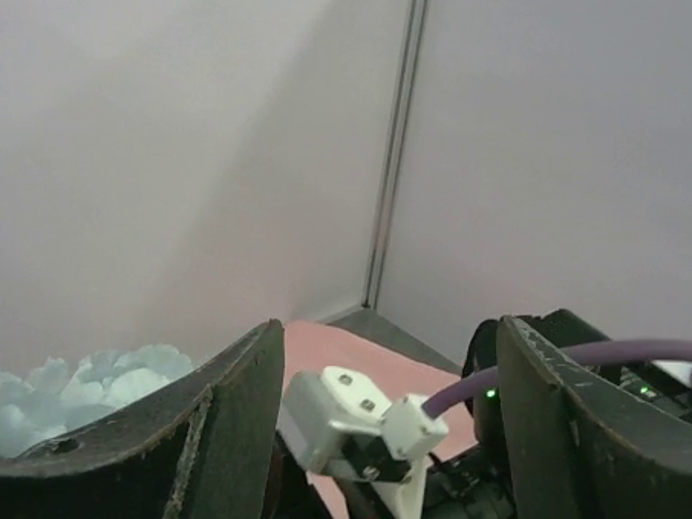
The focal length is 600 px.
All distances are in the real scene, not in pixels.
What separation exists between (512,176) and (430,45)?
0.943 feet

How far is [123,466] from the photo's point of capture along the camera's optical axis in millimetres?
67

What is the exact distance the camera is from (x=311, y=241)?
3.762 feet

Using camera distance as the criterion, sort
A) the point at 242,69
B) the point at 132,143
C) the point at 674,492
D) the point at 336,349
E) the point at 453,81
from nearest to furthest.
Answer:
the point at 674,492
the point at 132,143
the point at 242,69
the point at 453,81
the point at 336,349

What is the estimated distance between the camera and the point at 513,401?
12.5cm

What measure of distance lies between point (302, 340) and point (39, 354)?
451 millimetres

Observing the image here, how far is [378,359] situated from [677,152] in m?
0.620

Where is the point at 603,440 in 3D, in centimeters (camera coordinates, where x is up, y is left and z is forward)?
(-2.3, -3.4, 7.5)

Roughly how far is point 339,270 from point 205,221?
0.358m

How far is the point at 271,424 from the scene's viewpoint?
13.6 cm

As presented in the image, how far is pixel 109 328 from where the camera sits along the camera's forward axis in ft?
3.014

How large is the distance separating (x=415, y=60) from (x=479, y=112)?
17.2cm

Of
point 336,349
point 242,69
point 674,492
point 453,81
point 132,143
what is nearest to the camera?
point 674,492

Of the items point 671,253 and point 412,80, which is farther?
point 412,80

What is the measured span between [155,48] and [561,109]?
23.78 inches

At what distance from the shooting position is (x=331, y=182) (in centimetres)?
112.5

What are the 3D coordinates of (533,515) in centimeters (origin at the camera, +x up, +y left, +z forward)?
(-4.8, -3.5, 10.9)

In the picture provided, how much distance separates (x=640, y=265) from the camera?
890 millimetres

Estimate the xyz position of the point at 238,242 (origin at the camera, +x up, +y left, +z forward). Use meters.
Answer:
(0.028, 0.179, 1.024)

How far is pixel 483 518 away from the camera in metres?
0.277

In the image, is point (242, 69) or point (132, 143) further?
point (242, 69)

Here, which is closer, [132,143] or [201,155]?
[132,143]

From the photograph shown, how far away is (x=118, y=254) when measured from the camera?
880mm
